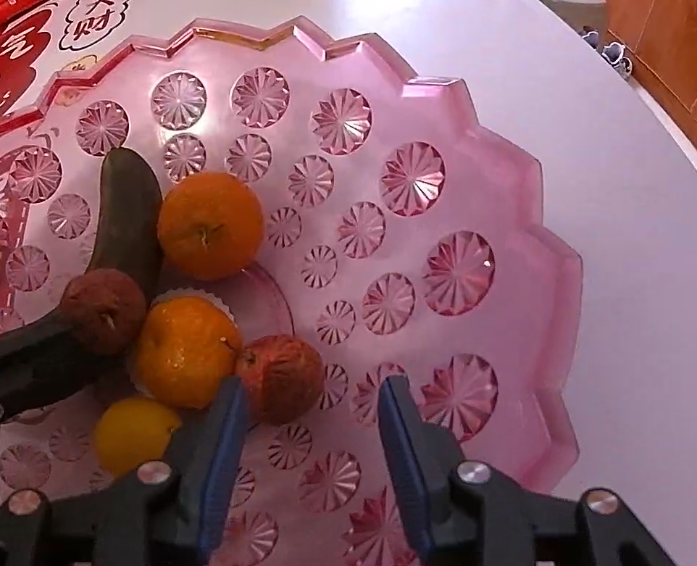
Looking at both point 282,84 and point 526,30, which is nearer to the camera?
point 282,84

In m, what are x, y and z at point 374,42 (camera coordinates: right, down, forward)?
(0.012, -0.098, 0.163)

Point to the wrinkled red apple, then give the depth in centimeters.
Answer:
[281,379], 14.2 centimeters

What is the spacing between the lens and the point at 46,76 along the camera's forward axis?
0.968 feet

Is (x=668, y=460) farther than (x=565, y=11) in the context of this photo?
No

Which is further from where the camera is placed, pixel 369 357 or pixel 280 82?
pixel 280 82

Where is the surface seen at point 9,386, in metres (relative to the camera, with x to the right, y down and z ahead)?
(-0.090, 0.029, 0.091)

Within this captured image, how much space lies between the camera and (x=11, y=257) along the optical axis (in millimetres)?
169

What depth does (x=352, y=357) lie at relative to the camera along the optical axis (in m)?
0.16

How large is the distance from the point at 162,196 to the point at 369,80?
105mm

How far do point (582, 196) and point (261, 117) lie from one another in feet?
0.56

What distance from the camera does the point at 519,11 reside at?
0.30m

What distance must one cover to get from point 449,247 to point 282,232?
7.8 cm

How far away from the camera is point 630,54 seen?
133.6 cm

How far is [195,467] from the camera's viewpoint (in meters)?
0.08

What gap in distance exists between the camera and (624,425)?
0.524 ft

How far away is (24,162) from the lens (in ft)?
0.56

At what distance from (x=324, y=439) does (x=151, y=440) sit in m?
0.06
